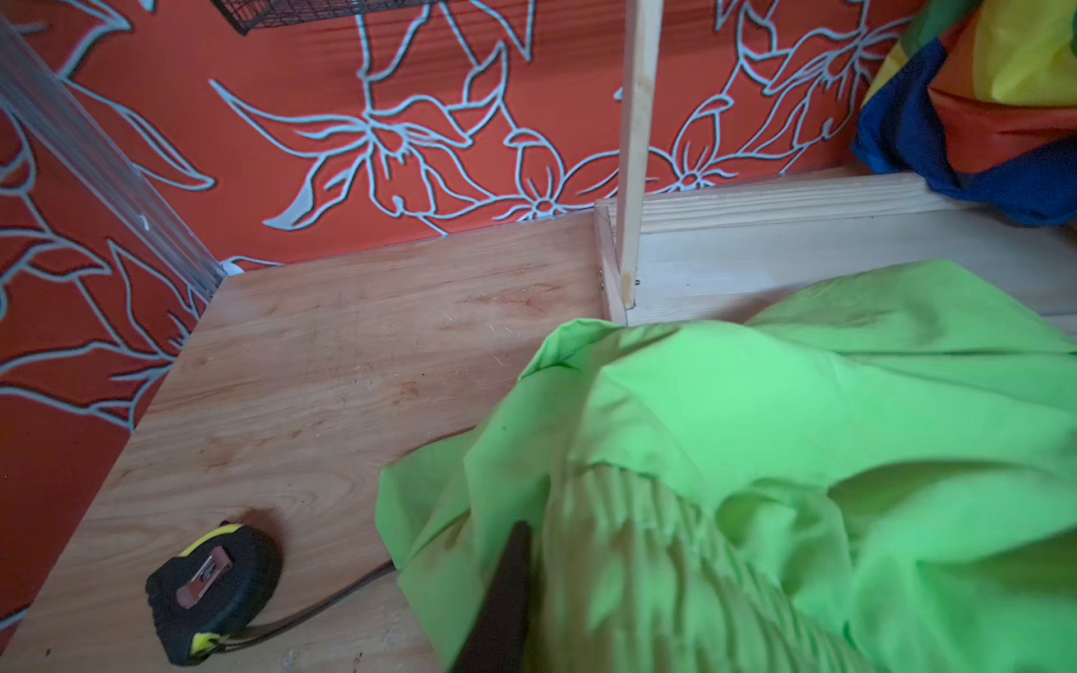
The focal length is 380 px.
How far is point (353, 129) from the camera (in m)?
0.464
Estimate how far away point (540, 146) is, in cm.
51.5
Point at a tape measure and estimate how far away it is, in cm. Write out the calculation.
Location: (207, 592)
Edge pixels: (182, 551), (242, 628)
Span in the image = √((242 - 182)² + (628 - 551)²) = 98 px
Real span ≈ 7.1 cm
Depth = focal length × real span / span in the image = 380 × 7.1 / 98 = 27.5 cm
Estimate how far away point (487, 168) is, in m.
0.524
